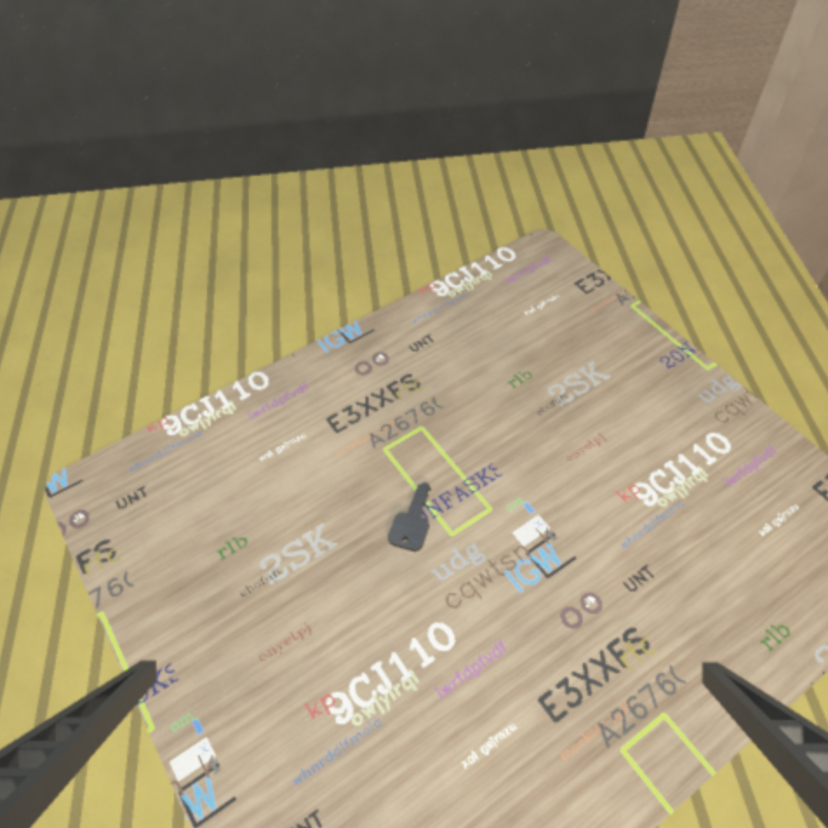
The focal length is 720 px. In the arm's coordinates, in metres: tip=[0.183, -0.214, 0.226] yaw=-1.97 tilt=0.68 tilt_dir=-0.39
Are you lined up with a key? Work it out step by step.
Key: at (411, 522)
Where the gripper would land if lowered vertically: (435, 818)
Gap right in the image ≈ -0.012 m
Gap up in the image ≈ 0.150 m
Image right, in the arm's axes = (cos(yaw), sin(yaw)) = (cos(-1.97), sin(-1.97)) = (-0.389, -0.921)
Image up, in the arm's axes = (-sin(yaw), cos(yaw)) = (0.921, -0.389)
Move = gap right * image right + gap up * image up = -0.012 * (-0.389, -0.921) + 0.150 * (0.921, -0.389) = (0.143, -0.047) m
New position = tip + move = (0.183, -0.214) + (0.143, -0.047) = (0.326, -0.261) m
Length of the move = sqrt(0.143^2 + (-0.047)^2) = 0.151 m
Lined up (within 0.02 m)? 0.151 >= 0.02, so no
